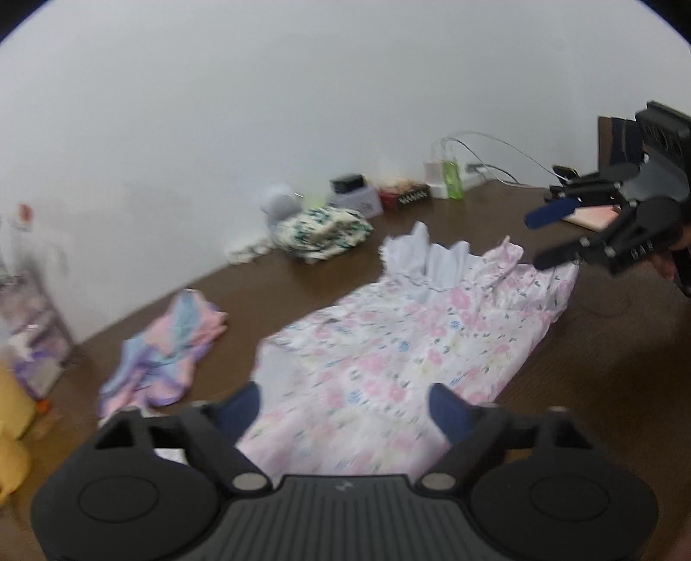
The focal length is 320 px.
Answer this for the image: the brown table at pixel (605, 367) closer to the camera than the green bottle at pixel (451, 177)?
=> yep
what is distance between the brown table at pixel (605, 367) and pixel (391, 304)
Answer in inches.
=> 9.4 inches
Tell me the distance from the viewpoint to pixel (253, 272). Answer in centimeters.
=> 60.3 centimeters
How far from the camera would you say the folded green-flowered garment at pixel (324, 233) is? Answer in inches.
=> 20.6 inches
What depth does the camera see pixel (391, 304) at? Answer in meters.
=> 0.362 meters
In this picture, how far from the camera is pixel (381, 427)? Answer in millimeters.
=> 235 millimeters
